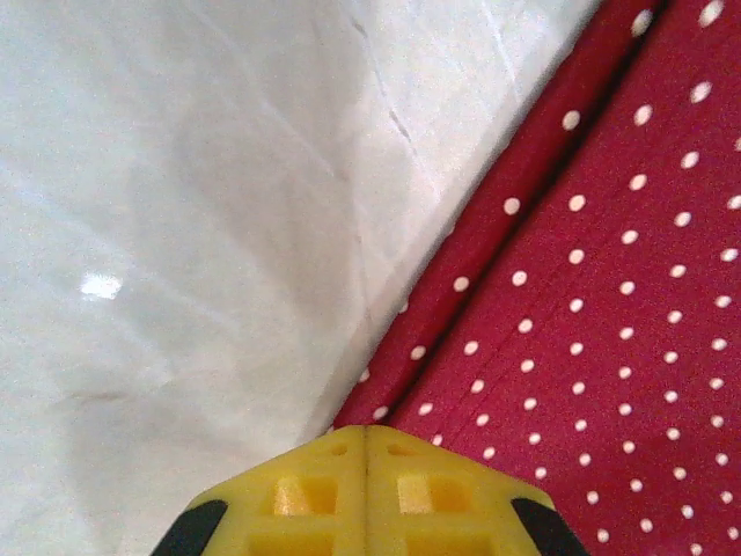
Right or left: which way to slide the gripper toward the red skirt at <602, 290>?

right

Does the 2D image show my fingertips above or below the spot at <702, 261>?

below

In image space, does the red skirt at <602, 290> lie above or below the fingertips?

above

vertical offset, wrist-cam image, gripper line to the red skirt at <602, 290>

up 29 millimetres

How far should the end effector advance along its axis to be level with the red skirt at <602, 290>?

roughly 16 millimetres

